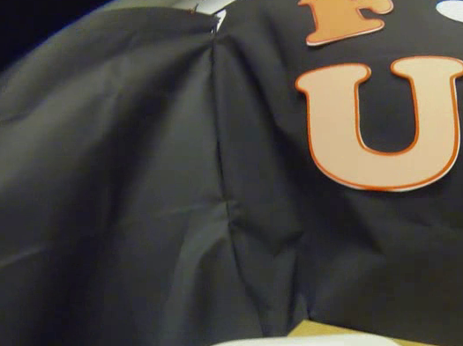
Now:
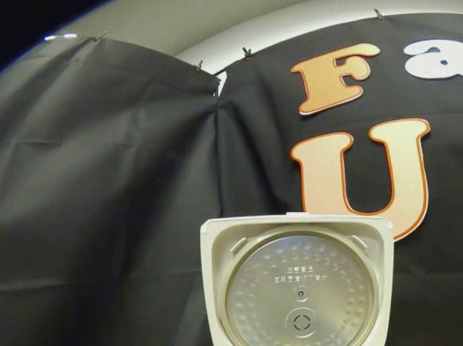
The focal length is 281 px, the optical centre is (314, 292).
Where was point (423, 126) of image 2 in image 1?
[459, 66]
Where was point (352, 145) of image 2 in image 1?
[369, 78]
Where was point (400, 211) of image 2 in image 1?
[425, 154]
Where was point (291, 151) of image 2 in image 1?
[296, 81]
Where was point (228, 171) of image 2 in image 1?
[226, 103]
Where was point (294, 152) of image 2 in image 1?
[300, 82]
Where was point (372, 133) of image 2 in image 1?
[395, 67]
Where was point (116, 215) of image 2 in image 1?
[98, 164]
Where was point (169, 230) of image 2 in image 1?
[160, 169]
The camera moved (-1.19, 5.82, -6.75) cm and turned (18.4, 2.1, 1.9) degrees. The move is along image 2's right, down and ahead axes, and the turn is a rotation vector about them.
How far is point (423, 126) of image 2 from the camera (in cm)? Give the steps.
Match in image 1: (459, 66)
Lens distortion: too large to triangulate
Depth by eye ~ 46.1 cm
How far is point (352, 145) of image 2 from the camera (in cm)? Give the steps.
Match in image 1: (369, 78)
Lens distortion: too large to triangulate
Depth by eye ~ 55.8 cm
